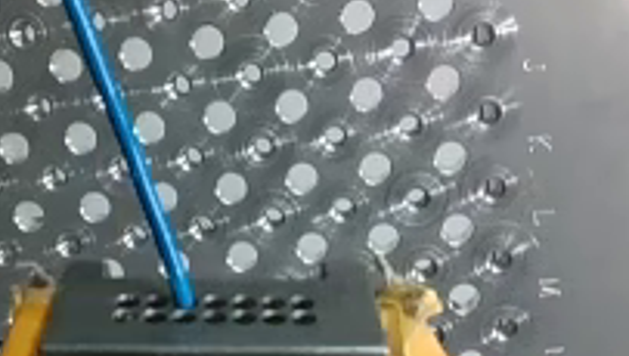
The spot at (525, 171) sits 260 mm from the camera.
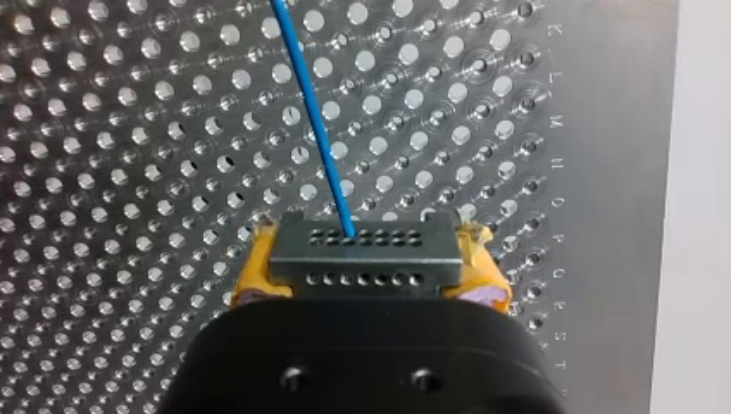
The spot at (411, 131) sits 250 mm from the camera.
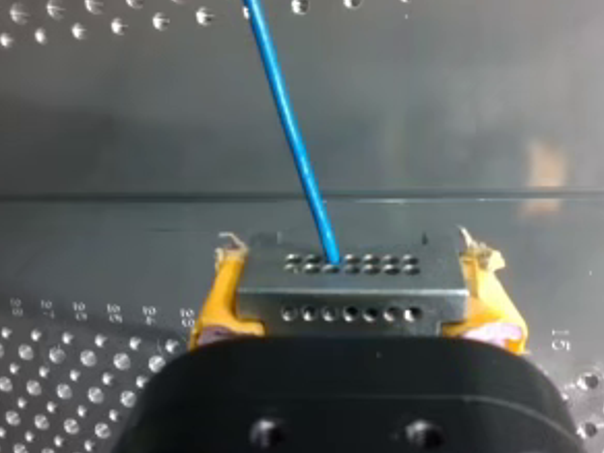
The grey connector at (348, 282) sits 115 mm from the camera.
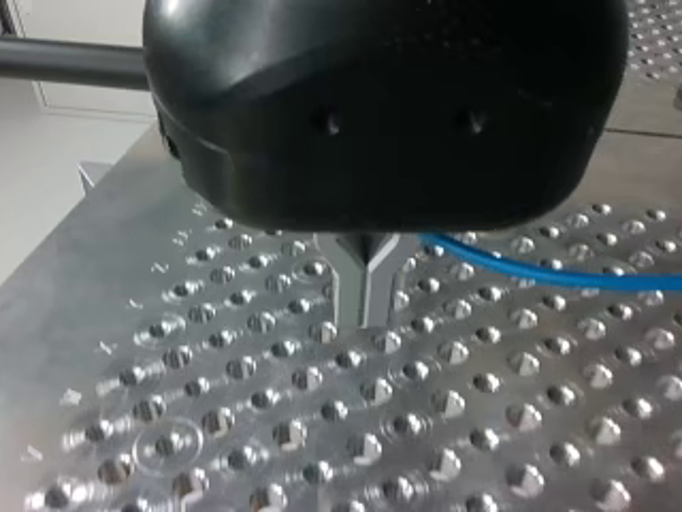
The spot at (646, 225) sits 250 mm from the camera.
